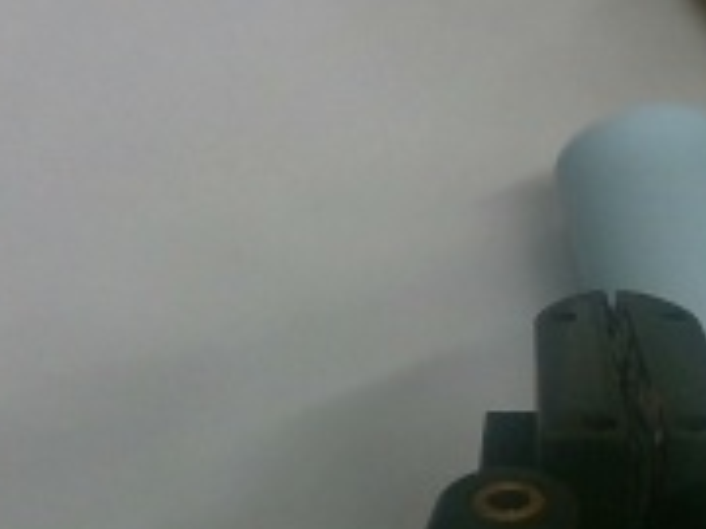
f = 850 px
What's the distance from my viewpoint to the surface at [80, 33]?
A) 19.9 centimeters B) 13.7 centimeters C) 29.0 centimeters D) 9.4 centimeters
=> A
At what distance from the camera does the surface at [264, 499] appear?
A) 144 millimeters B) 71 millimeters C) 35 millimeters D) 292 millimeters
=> A
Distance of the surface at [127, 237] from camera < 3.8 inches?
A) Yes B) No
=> B
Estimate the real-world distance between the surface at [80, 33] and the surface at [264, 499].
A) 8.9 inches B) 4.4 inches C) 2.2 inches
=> B
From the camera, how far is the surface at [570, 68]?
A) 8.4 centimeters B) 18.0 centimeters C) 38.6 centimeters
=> B
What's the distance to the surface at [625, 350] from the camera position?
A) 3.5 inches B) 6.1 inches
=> A
